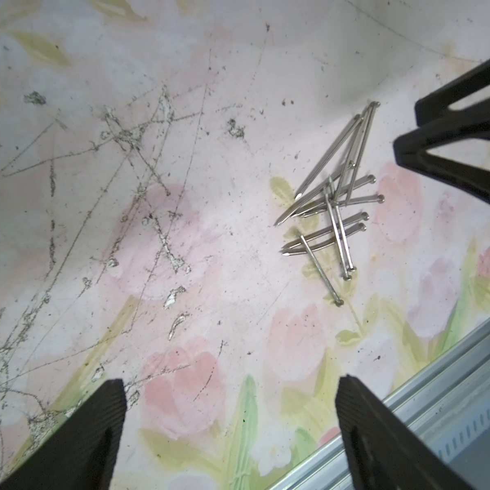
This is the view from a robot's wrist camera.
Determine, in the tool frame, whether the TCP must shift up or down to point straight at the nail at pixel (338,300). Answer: down
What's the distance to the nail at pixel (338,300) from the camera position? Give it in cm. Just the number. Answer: 22.3
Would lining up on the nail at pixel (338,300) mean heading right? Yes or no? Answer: Yes.
